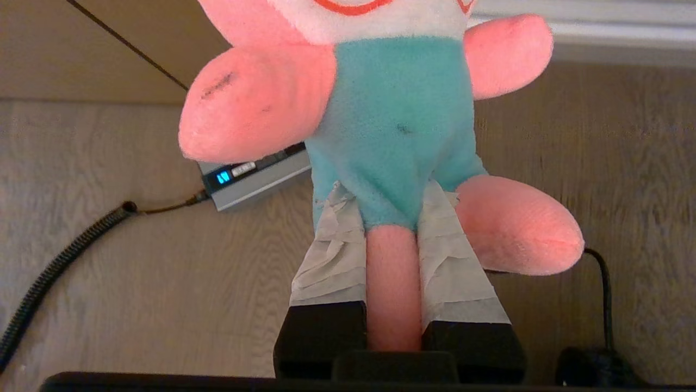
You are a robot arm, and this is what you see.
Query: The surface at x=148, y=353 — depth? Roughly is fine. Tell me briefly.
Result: 0.67m.
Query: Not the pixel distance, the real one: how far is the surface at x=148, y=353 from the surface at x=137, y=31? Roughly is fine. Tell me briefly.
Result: 0.57m or so.
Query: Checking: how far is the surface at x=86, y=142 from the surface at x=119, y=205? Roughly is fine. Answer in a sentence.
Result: They're about 0.15m apart.
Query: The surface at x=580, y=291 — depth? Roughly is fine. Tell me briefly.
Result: About 0.64m from the camera.
